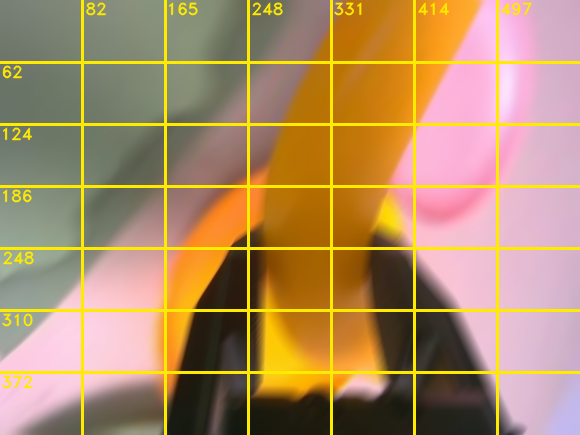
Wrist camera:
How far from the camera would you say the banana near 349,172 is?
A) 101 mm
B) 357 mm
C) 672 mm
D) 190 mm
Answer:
A
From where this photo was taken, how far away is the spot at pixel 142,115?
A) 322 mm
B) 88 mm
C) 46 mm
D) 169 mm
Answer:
D
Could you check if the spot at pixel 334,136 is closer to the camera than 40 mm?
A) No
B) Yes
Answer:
A
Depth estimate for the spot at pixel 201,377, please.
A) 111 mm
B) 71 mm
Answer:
B
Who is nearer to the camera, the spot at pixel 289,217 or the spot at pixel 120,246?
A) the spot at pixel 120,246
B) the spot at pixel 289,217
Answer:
B
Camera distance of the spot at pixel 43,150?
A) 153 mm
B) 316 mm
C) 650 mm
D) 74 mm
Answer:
A
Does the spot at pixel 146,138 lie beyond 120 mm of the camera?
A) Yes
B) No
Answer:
A
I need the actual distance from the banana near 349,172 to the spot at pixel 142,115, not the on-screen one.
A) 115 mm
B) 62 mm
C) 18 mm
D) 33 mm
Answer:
A
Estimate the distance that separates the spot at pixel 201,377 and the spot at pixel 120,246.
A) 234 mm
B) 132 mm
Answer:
B
